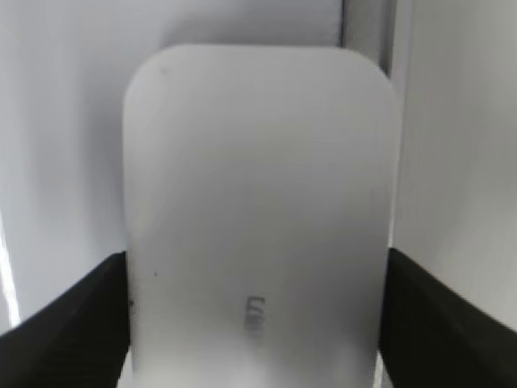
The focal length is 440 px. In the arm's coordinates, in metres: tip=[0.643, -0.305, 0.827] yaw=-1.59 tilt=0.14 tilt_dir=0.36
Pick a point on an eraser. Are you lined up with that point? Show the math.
Eraser: pixel (254, 168)
Spot straight below the gripper: (252, 280)
Offset right in the picture ~ 0.001 m
Offset up in the picture ~ 0.035 m
Picture right, in the arm's axes = (cos(yaw), sin(yaw)) = (cos(-1.59), sin(-1.59)) = (-0.019, -1.000)
Picture up, in the arm's axes = (-sin(yaw), cos(yaw)) = (1.000, -0.019)
Move = offset right * picture right + offset up * picture up = 0.001 * (-0.019, -1.000) + 0.035 * (1.000, -0.019) = (0.035, -0.002) m
New position = tip + move = (0.643, -0.305) + (0.035, -0.002) = (0.678, -0.307) m
Length of the move = sqrt(0.035**2 + (-0.002)**2) = 0.035 m
Lined up (within 0.02 m)? 0.035 >= 0.02, so no
